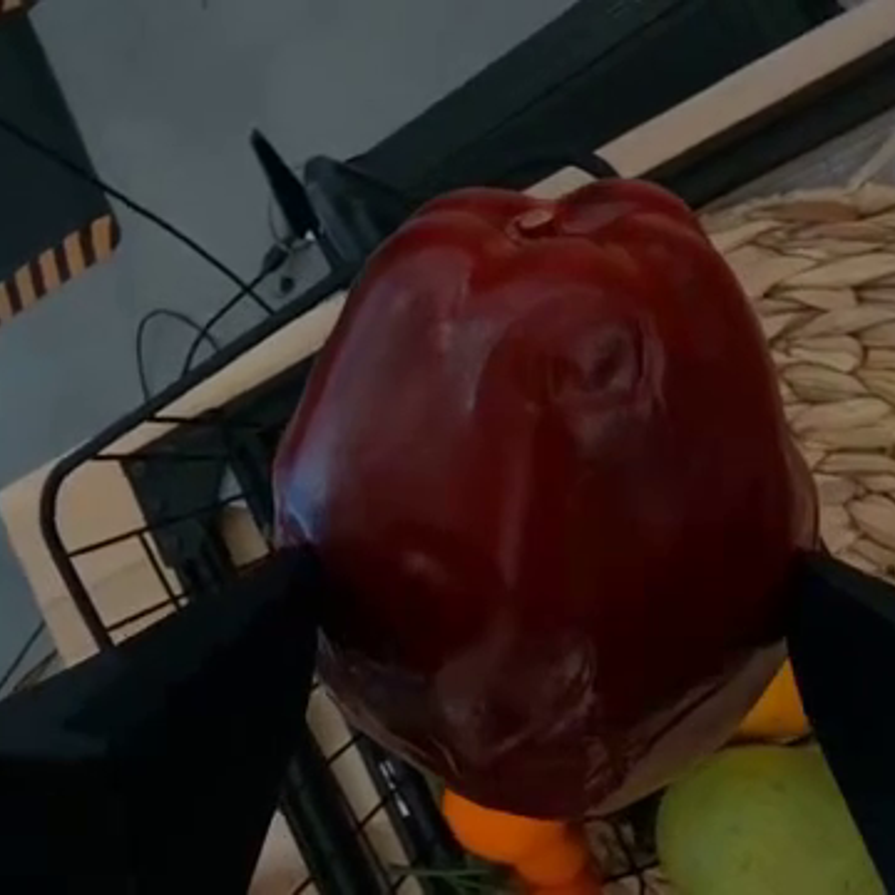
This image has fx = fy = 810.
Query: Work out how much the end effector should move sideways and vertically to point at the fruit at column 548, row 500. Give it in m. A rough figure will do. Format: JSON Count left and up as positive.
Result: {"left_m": 0.00, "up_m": 0.02}
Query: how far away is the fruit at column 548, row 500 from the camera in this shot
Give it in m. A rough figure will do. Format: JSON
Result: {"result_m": 0.09}
